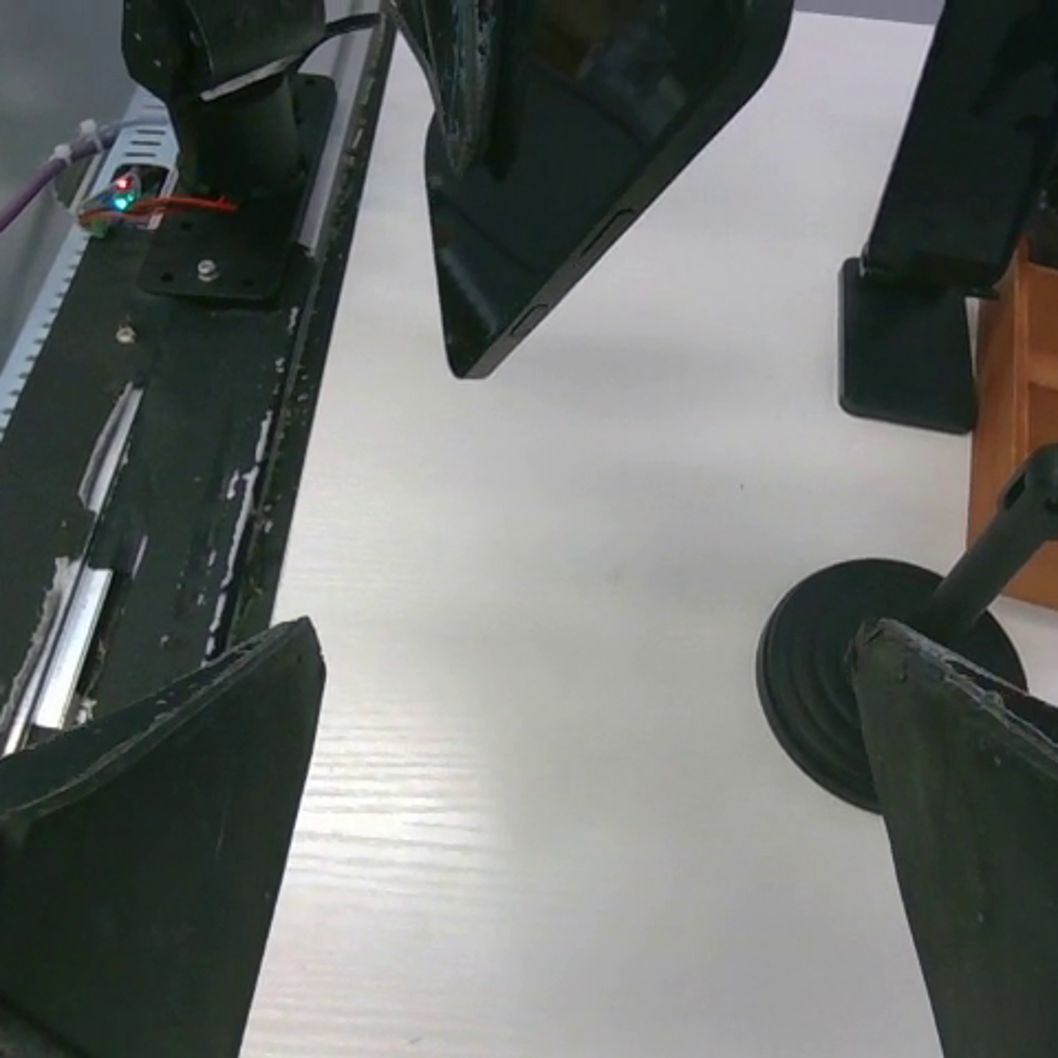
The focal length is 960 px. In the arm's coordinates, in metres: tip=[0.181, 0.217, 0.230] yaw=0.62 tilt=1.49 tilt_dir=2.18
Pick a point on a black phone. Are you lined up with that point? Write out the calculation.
Black phone: at (591, 89)
Where the gripper would land if lowered vertically: (518, 936)
Gap right in the image ≈ -0.005 m (measured parallel to the ground, though from here the point appears right of the landing spot)
Gap up in the image ≈ 0.085 m
Image right, in the arm's axes = (cos(yaw), sin(yaw)) = (cos(0.62), sin(0.62)) = (0.814, 0.581)
Image up, in the arm's axes = (-sin(yaw), cos(yaw)) = (-0.581, 0.814)
Move = gap right · image right + gap up · image up = -0.005 · (0.814, 0.581) + 0.085 · (-0.581, 0.814) = (-0.053, 0.066) m
Target = tip + move = (0.181, 0.217) + (-0.053, 0.066) = (0.128, 0.283) m
Length of the move = √((-0.053)² + 0.066²) = 0.085 m
Lined up (within 0.02 m)? 0.085 ≥ 0.02, so no
